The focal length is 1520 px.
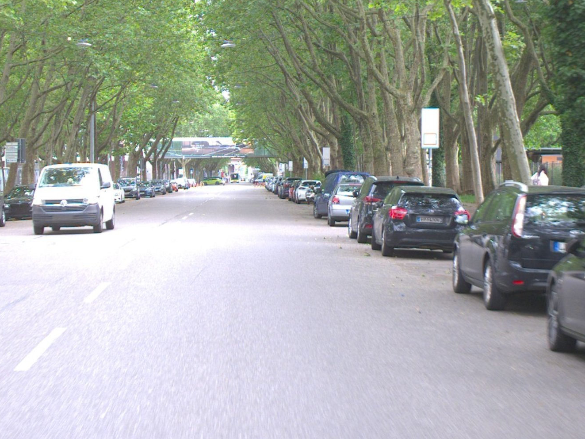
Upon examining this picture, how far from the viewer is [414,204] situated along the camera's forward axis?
2983 centimetres

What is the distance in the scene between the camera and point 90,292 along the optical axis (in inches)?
746

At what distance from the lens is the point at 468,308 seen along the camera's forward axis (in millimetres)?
18100

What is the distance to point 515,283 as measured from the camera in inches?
696

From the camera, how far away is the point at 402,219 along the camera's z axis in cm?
3003

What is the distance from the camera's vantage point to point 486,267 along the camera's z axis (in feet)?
63.2

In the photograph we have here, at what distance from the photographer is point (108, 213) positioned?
41.5 metres

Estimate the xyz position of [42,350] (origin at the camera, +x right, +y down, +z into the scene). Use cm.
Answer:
(-214, 112, 1295)

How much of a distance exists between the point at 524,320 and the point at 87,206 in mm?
25756

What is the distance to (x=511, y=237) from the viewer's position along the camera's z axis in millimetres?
17697

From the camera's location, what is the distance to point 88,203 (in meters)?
41.4

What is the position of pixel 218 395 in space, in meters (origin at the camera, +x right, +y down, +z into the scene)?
(-0.51, 1.21, 10.52)

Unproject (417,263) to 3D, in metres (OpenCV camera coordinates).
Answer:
(2.20, 0.78, 26.85)
